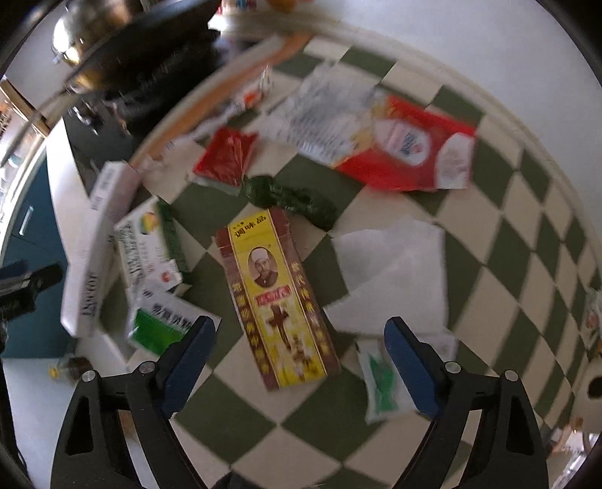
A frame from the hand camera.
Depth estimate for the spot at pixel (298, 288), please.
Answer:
0.146 m
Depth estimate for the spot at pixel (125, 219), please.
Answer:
0.170 m
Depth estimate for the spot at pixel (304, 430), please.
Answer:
0.135 m
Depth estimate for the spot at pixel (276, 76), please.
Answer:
0.207 m
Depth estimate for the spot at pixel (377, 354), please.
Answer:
0.141 m
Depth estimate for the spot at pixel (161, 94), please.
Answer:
0.227 m
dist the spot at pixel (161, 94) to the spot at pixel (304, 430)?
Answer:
0.416 m
